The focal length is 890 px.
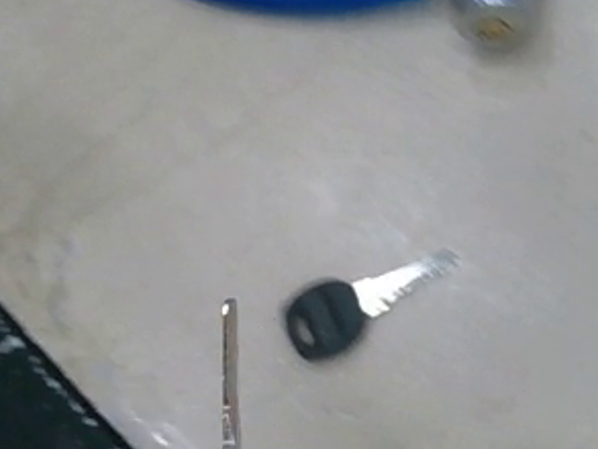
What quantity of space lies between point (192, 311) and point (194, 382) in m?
0.03

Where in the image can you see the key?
[227, 376]

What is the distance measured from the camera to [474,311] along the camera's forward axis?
296mm

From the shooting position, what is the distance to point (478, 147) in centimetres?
31.3

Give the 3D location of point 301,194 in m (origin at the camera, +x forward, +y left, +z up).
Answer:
(0.331, 0.000, 0.010)

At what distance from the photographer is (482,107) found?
1.039 feet

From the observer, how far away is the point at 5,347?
355 millimetres

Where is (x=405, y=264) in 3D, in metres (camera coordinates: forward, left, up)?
(0.309, -0.036, -0.014)

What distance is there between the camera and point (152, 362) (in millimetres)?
332

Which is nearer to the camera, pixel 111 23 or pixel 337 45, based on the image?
pixel 337 45

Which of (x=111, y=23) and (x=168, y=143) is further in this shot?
(x=111, y=23)

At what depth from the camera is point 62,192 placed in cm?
37.1

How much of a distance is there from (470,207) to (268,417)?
0.10 meters

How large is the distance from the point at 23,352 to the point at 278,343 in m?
0.11

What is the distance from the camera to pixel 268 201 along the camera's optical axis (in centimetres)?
33.5

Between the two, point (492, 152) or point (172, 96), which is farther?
point (172, 96)

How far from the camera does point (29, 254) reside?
368 millimetres

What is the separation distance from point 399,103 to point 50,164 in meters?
0.15
